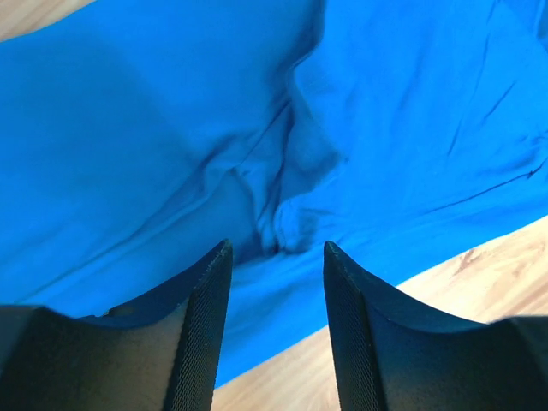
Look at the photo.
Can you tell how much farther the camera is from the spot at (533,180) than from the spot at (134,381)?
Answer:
16.1 centimeters
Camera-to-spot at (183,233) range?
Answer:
18.6 centimeters
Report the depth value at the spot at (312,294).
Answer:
21.6 centimeters
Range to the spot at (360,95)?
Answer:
18.1 centimeters
